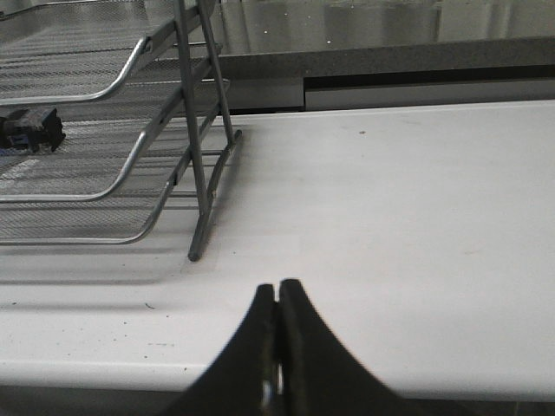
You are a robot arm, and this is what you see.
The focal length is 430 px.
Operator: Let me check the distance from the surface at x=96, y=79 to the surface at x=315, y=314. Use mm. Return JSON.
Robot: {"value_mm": 302}
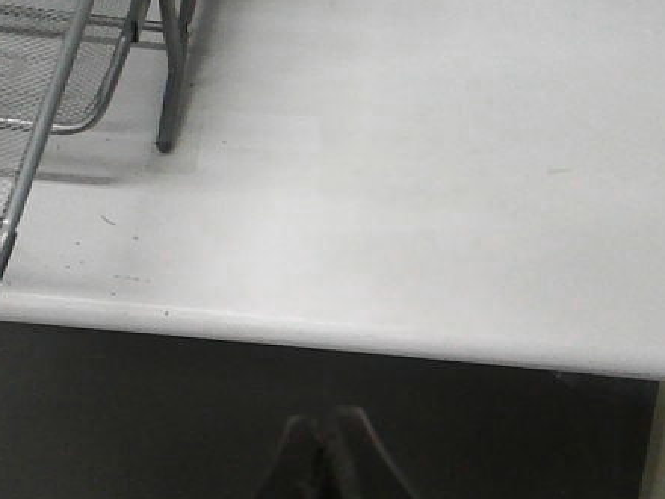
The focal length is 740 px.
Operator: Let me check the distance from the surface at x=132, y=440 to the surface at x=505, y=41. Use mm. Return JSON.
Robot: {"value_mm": 828}
